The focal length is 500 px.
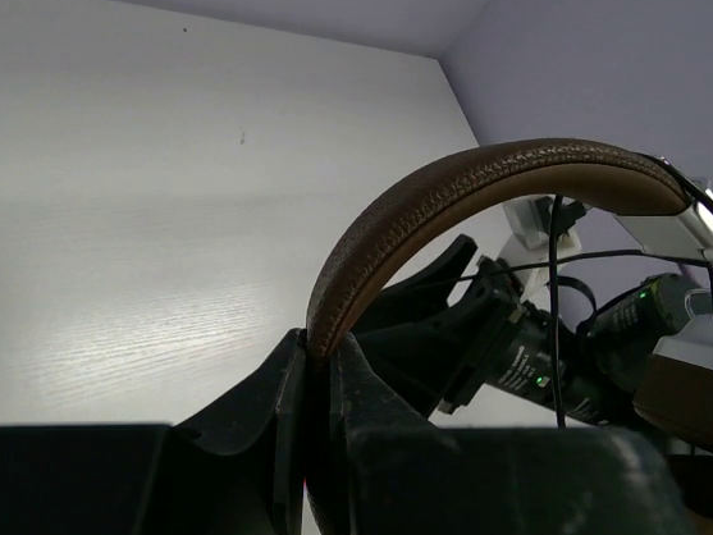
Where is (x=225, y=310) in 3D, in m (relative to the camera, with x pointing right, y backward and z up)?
(-0.128, -0.487, -0.042)

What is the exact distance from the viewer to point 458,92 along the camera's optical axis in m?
0.918

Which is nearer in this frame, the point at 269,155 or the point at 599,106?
the point at 269,155

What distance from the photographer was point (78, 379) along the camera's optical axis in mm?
391

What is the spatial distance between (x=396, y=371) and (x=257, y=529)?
0.257 metres

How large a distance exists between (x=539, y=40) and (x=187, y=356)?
27.79 inches

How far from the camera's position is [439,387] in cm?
30.8

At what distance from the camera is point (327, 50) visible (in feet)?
2.492

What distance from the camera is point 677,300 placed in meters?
0.279

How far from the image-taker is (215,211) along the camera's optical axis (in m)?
0.530

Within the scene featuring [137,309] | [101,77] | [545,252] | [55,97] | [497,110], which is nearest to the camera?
[545,252]

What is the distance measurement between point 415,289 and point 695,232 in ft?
0.687

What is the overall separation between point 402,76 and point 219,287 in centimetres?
52.8

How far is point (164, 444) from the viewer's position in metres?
0.036

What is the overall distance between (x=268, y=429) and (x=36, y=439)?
0.043 meters

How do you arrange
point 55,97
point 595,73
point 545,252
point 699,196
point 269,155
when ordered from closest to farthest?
point 699,196
point 545,252
point 55,97
point 269,155
point 595,73

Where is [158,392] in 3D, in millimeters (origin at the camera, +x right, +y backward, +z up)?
(-170, -419, -107)

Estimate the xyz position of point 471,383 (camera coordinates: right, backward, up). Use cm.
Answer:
(7.2, -31.4, -7.3)

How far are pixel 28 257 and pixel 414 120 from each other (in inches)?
22.98

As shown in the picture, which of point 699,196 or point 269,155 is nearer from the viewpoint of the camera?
point 699,196

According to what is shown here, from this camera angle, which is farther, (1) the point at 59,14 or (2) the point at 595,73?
(2) the point at 595,73

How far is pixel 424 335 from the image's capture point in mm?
303

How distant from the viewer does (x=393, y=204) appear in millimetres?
127
